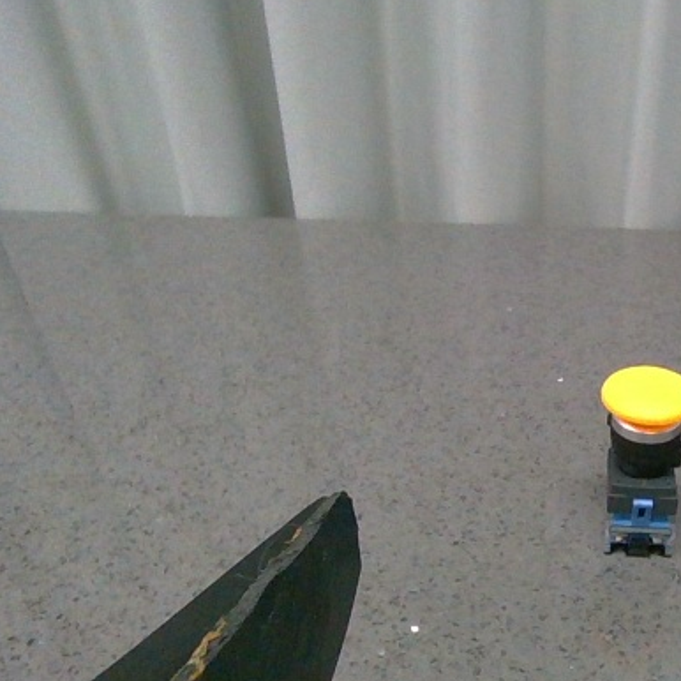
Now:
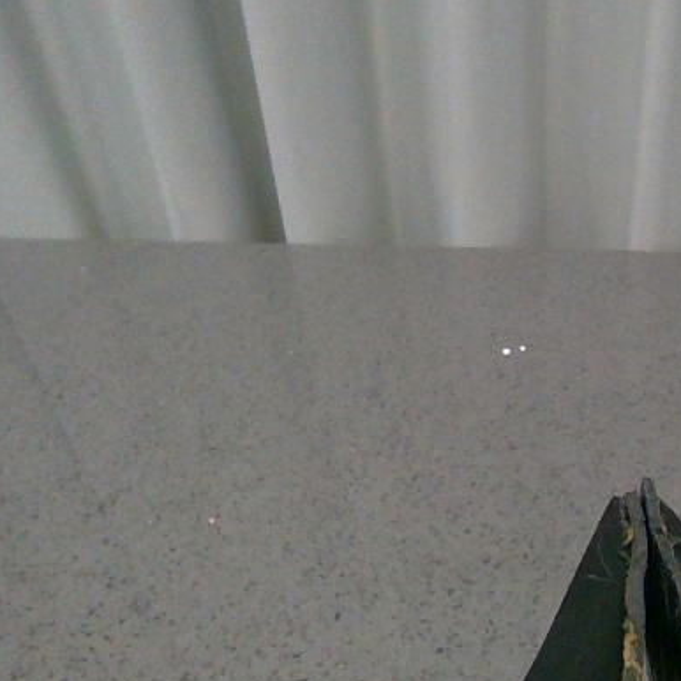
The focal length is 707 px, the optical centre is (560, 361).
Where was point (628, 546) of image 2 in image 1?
on the gripper
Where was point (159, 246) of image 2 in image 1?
[171, 220]
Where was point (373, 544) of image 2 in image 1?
[390, 460]
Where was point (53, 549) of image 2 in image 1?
[91, 463]
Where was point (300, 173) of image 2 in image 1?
[310, 150]
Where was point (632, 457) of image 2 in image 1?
hidden
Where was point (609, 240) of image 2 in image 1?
[604, 219]
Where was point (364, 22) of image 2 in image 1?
[374, 6]
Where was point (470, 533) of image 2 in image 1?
[480, 453]
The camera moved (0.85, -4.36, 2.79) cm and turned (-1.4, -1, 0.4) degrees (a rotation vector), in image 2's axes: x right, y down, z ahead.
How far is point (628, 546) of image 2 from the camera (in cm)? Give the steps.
Same point in image 1: it moves with the camera, so can't triangulate
Depth by eye: about 8.5 cm
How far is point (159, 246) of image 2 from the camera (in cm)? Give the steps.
Same point in image 1: (171, 220)
Lens distortion: small
With the camera's turn undone = (171, 220) rotated by (1.4, 1, -0.4) degrees = (184, 206)
Shift in y = 206 - 246 = -40 px
Pixels from centre = 206 - 361 = -155 px
Depth = (focal length * move down - pixels from centre * move ahead) / shift = (707 * (-4.36) - (-155) * 2.79) / (-40) = (-3082.52 - (-432.45)) / (-40) = -2650.07 / (-40) = 66.3 cm
